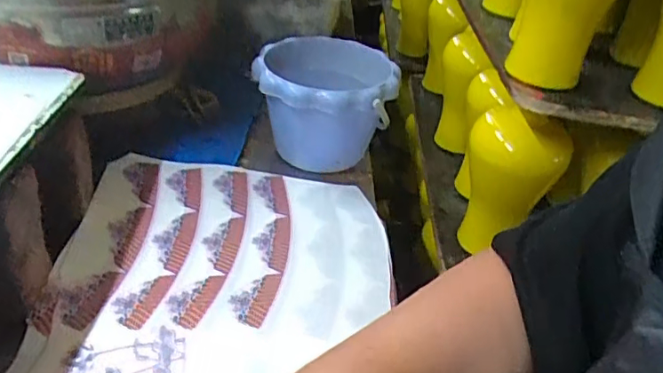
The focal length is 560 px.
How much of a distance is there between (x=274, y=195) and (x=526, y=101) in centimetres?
26.4

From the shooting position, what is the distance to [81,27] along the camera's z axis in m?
0.45

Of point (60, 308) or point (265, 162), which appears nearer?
point (60, 308)

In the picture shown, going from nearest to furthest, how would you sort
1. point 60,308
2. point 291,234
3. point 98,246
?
point 60,308
point 98,246
point 291,234

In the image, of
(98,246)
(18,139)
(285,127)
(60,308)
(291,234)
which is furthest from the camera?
(285,127)

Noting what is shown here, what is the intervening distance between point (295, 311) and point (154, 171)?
22.2cm

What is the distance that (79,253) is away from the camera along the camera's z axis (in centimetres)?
45.3

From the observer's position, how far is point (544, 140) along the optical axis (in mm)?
584

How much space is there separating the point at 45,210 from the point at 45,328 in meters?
0.09

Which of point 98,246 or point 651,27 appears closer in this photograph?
point 98,246

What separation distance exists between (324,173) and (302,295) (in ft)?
0.72

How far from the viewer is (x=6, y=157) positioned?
36.1cm

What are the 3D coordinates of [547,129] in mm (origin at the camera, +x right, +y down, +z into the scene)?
(227, -60, 584)

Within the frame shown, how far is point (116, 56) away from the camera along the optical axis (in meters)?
0.49

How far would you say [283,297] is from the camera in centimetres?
46.6

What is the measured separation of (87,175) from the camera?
0.48 m

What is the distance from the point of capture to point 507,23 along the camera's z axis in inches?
29.37

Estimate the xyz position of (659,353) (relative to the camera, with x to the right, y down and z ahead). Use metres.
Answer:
(0.125, 0.064, 0.212)

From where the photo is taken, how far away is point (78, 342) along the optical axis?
406 mm

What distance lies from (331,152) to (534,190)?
0.23 meters

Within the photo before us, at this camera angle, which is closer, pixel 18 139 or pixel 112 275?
pixel 18 139

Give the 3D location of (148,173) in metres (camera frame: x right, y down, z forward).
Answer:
(-0.185, -0.013, 0.563)
